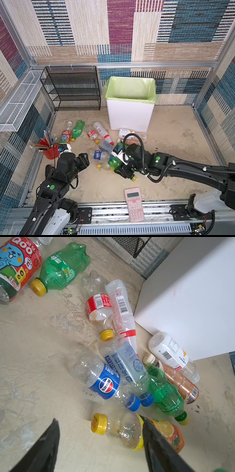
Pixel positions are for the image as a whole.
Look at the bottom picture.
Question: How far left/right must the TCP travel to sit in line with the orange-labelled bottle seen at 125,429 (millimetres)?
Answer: Something like 42 mm right.

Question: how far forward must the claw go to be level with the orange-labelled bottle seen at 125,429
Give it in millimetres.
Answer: 90 mm more.

